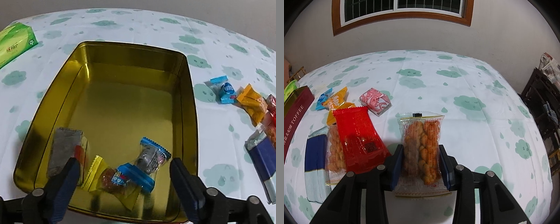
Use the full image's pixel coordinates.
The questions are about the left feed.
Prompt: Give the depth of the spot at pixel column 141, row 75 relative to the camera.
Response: roughly 268 mm

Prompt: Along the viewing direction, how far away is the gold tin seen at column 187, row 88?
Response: roughly 207 mm

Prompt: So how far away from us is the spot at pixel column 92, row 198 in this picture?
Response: roughly 155 mm

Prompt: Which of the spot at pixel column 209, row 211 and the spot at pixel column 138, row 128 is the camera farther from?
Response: the spot at pixel column 138, row 128

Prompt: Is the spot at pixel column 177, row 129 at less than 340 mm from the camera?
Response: yes

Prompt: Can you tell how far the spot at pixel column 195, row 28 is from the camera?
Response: roughly 426 mm

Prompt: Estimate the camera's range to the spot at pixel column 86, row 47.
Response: roughly 240 mm

